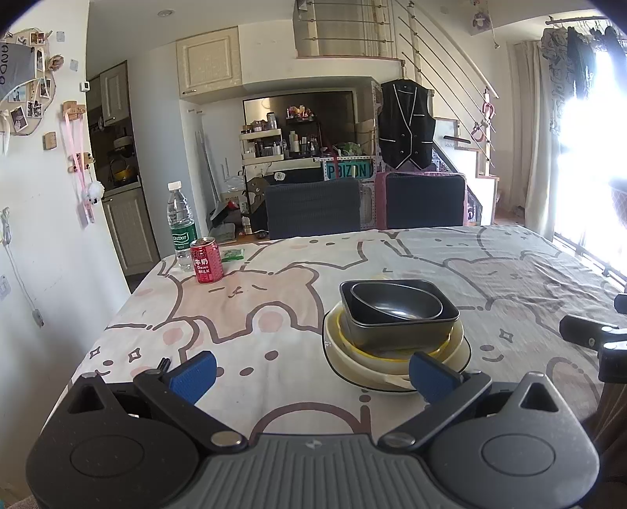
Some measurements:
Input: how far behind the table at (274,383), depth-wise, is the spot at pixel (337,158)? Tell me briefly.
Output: The spot at pixel (337,158) sits 173 cm further back.
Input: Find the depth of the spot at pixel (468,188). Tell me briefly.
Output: The depth is 223 cm.
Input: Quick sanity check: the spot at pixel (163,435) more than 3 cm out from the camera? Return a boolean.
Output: true
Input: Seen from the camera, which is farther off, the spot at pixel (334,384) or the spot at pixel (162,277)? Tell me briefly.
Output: My answer is the spot at pixel (162,277).
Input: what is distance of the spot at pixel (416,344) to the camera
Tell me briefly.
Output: It's roughly 32 cm from the lens.
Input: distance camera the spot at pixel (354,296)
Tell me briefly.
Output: It's roughly 36 cm from the lens.
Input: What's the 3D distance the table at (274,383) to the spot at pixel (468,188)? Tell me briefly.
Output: Best guess: 254 cm.
